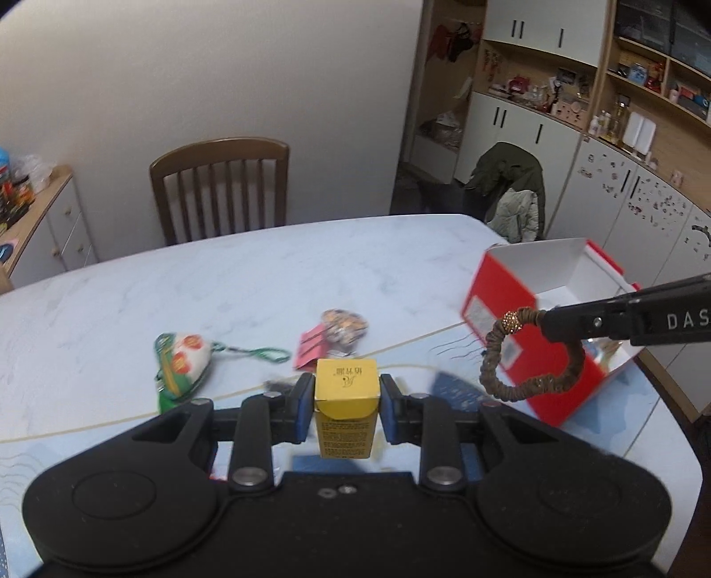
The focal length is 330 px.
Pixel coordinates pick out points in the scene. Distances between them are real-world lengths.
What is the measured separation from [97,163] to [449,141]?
2.581 meters

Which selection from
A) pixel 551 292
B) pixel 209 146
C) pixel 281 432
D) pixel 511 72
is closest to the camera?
pixel 281 432

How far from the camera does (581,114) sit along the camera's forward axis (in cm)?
149.3

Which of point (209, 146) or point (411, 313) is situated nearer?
point (411, 313)

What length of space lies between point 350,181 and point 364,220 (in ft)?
2.567

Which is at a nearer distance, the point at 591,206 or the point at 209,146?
the point at 209,146

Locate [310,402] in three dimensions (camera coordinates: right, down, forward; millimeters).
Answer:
(-16, 41, 134)

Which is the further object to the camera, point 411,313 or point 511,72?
point 511,72

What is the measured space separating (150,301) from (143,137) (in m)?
0.780

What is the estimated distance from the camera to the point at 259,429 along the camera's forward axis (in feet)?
0.264

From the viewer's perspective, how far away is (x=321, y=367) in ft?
0.518

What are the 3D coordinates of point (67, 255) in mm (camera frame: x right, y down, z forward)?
(-803, -136, 681)

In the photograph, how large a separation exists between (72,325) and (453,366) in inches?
20.18

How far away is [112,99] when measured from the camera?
674mm

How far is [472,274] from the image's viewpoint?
0.520 meters

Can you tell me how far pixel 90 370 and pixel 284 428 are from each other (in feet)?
1.147

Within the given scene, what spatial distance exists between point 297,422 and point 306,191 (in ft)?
4.107

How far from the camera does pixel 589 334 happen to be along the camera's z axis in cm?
12.9

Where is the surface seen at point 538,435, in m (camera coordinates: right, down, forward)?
(0.051, 0.036, 0.074)

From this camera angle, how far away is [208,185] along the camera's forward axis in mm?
975

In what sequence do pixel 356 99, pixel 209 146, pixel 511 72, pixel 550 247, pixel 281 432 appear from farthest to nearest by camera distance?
pixel 511 72, pixel 356 99, pixel 209 146, pixel 550 247, pixel 281 432

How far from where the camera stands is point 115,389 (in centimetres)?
29.2

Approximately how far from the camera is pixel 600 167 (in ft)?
4.614
